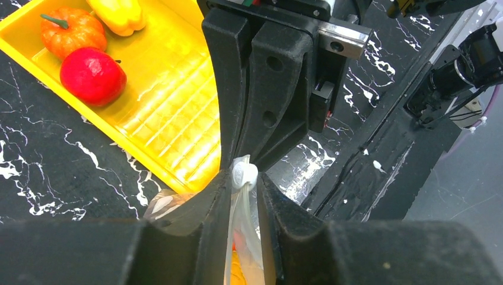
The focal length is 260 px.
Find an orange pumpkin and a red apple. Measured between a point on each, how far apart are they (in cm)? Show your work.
Orange pumpkin: at (72, 29), depth ≈ 35.9 cm
Red apple: at (93, 76), depth ≈ 33.3 cm
Gap in the image plane ≈ 8.7 cm
Depth gap = 35.9 − 33.3 = 2.6 cm
Straight-line distance = √(gap in the image plane² + depth gap²) = √(8.7² + 2.6²) = 9.1 cm
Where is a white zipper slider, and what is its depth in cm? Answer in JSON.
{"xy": [244, 174], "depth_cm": 14.1}
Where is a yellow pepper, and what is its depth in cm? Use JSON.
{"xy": [118, 13], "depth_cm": 37.9}
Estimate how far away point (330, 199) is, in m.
0.419
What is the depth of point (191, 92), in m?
0.422
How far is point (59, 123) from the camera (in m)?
0.379
